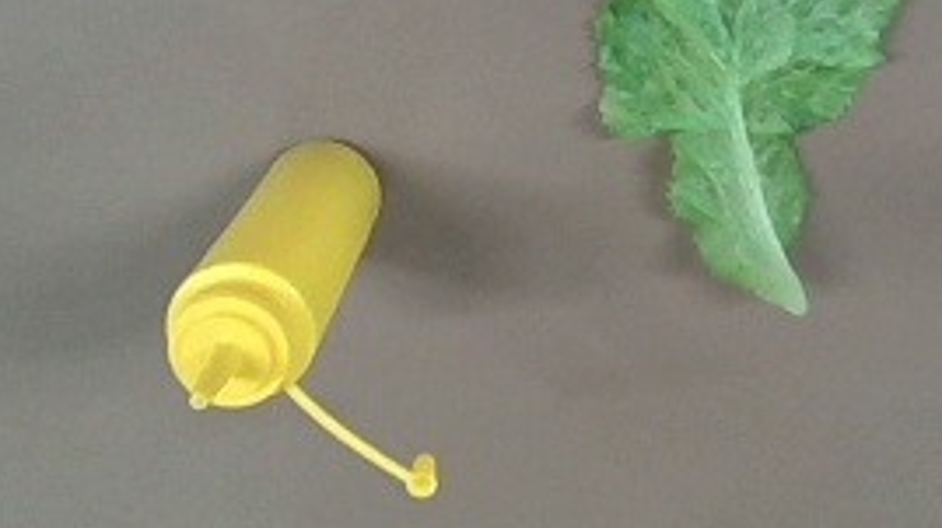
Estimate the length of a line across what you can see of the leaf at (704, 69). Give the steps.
Physical size ≈ 10.5 cm
Opposite edges: (595, 35), (842, 113)
Apparent size = √((842 − 595)² + (113 − 35)²) = 259 px
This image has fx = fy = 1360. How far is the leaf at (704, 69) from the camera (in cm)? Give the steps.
Distance = focal length × physical size ÷ apparent size = 1360 × 10.5 ÷ 259 = 55.1 cm
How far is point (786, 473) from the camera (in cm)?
60.1
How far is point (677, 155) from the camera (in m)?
0.542
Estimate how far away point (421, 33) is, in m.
0.544
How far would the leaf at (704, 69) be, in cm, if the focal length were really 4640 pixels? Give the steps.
Distance = focal length × physical size ÷ apparent size = 4640 × 10.5 ÷ 259 = 188.1 cm
